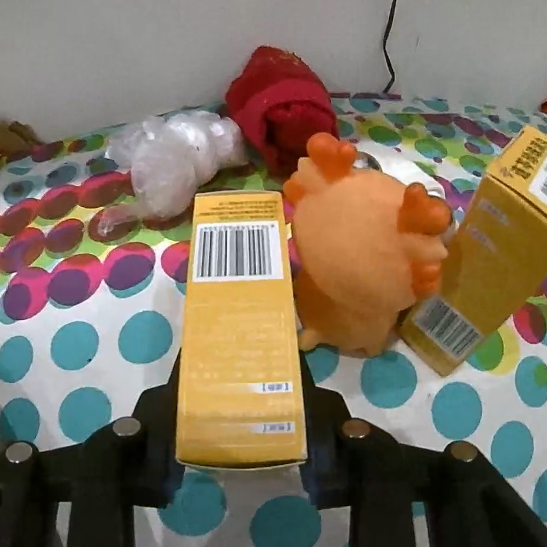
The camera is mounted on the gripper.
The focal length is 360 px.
Input: What's the grasp width for the small pale yellow box located at (241,411)? Answer in a sentence.
Output: It measures about 0.029 m.
Input: distance the small pale yellow box located at (241,411) and the red cloth located at (277,100)
Answer in a sentence.
Output: They're about 0.148 m apart.
Input: How far from the camera would you say the red cloth located at (277,100) is? Answer in a sentence.
Output: It's about 0.169 m away.
